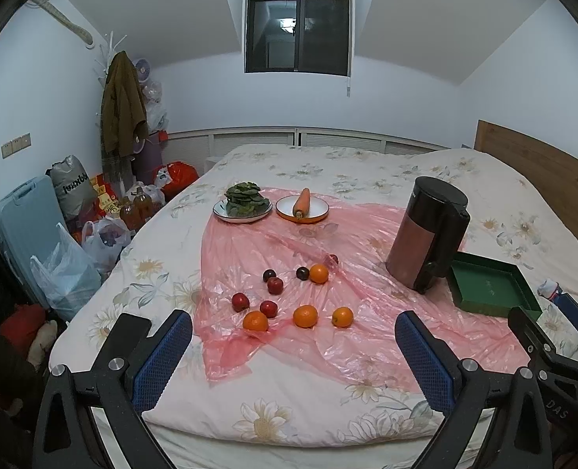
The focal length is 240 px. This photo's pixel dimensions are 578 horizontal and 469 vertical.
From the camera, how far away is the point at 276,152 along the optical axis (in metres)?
1.438

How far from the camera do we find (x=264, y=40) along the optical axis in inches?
65.37

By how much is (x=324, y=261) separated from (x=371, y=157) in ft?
3.768

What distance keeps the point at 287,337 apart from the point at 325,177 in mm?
852

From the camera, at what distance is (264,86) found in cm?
182.7

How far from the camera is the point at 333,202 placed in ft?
2.754

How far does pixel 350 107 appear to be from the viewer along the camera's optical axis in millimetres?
1899

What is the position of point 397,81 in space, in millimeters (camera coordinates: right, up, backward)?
(974, 1399, -1707)

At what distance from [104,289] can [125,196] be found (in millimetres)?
1355

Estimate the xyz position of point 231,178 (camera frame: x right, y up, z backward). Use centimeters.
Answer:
(-25.8, 25.4, -104.3)

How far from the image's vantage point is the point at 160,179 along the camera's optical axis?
1.842 metres

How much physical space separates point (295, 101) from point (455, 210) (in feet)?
6.339

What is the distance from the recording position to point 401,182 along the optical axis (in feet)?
3.624

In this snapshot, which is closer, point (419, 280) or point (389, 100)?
point (419, 280)

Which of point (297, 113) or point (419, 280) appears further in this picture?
point (297, 113)

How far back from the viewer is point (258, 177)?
1048 millimetres

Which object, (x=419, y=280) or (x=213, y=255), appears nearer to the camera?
(x=419, y=280)

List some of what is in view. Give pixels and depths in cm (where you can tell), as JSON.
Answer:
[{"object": "carrot", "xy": [302, 207], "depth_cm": 72.4}, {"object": "dark kettle", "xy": [428, 236], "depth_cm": 43.9}, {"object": "empty green tray", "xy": [491, 290], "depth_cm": 46.2}, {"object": "blue suitcase", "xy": [19, 220]}, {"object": "pink plastic sheet", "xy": [369, 292], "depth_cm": 46.9}]
